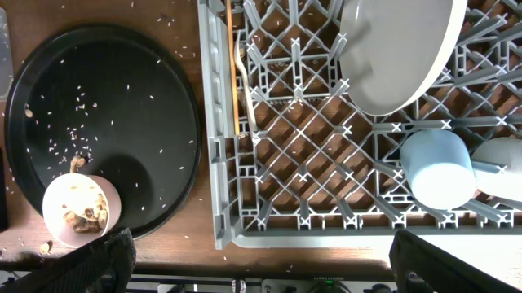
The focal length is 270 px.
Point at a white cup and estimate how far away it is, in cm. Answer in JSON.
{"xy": [435, 161], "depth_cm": 28.2}
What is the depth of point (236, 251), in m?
0.435
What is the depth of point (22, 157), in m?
0.477
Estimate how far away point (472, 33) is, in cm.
33.2
